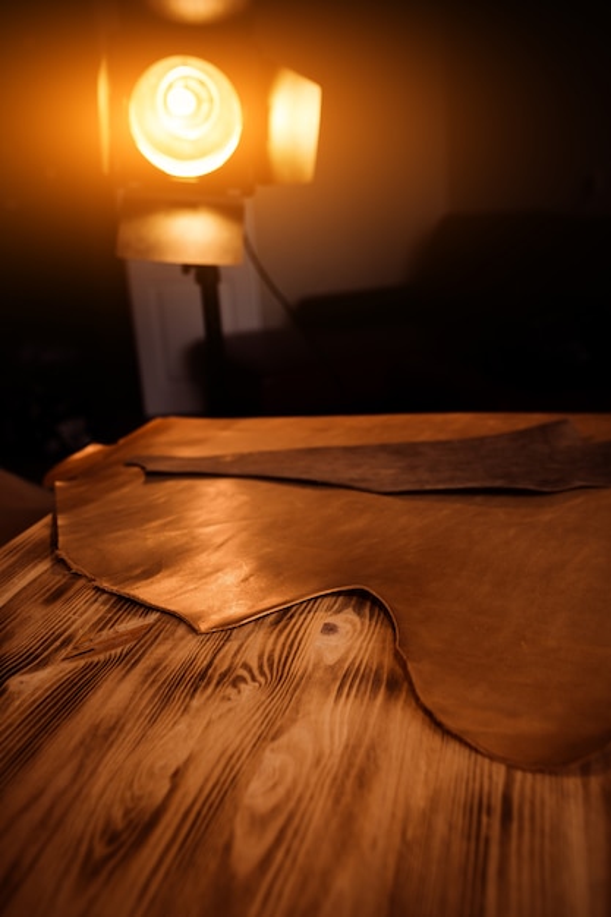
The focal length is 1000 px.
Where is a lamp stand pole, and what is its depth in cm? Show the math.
Position in the image: (213, 342)
Endpoints: (207, 264), (219, 415)
Span in the image = sqrt((219 - 207)^2 + (415 - 264)^2) = 151 px
Real span: about 21.0 cm
Depth = focal length * real span / span in the image = 1000 * 21.0 / 151 = 139.1 cm
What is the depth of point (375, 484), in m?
1.103
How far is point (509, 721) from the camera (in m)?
0.780
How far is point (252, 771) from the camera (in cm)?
76.1
